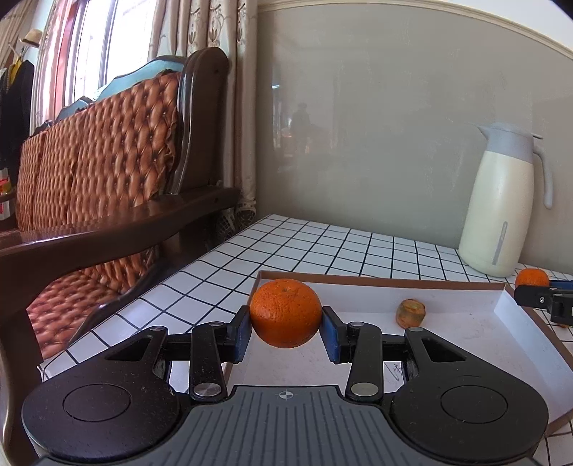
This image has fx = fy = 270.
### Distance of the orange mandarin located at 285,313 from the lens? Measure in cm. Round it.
13 centimeters.

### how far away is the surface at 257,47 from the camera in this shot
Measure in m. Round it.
I'd estimate 0.51 meters.

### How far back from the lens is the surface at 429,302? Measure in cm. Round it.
About 28 centimeters.

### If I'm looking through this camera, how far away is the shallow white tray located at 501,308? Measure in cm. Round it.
It's roughly 27 centimeters from the lens.

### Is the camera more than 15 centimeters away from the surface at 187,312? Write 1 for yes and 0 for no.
1

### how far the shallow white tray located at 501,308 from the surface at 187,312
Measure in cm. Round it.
Straight line: 40 centimeters.

